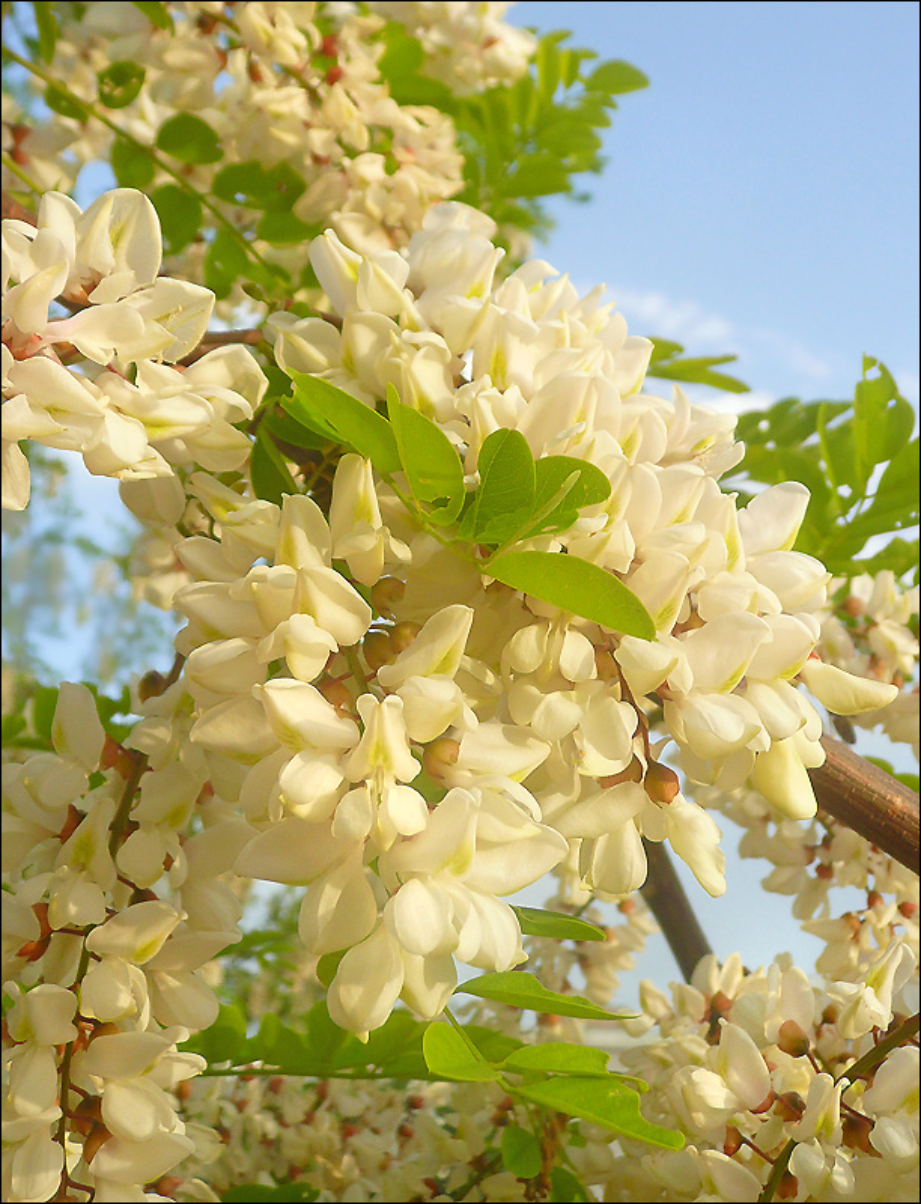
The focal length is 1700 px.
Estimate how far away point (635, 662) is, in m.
0.257
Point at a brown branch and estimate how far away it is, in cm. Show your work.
Position in the image: (673, 909)
Edges: (646, 840), (689, 980)
Apparent span = √((689 − 646)² + (980 − 840)²) = 146 px
Real span ≈ 3.9 cm
Distance from the camera = focal length × real span / apparent span = 1700 × 3.9 / 146 = 45.4 cm
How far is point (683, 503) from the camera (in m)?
0.267
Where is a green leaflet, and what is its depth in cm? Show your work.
Position in the image: (533, 995)
Edges: (461, 983), (622, 1018)
Apparent span = √((622 − 461)² + (1018 − 983)²) = 165 px
Real span ≈ 2.6 cm
Distance from the camera = focal length × real span / apparent span = 1700 × 2.6 / 165 = 26.8 cm
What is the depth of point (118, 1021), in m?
0.284
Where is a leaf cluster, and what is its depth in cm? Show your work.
Position in the image: (462, 510)
Edges: (285, 399), (652, 622)
Apparent span = √((652 − 285)² + (622 − 399)²) = 429 px
Real span ≈ 6.4 cm
Distance from the camera = focal length × real span / apparent span = 1700 × 6.4 / 429 = 25.4 cm
